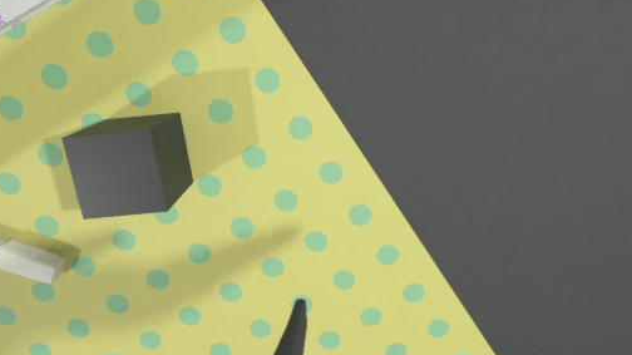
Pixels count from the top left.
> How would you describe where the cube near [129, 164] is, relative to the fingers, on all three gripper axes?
Shift 13.3 cm to the left, 1.1 cm up and 9.6 cm forward.
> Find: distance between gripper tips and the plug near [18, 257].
25.3 cm away.
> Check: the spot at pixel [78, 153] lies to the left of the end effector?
yes
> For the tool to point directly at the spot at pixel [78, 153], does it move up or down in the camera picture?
Up, as the camera sees it.
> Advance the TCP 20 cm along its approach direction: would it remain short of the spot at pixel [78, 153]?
no
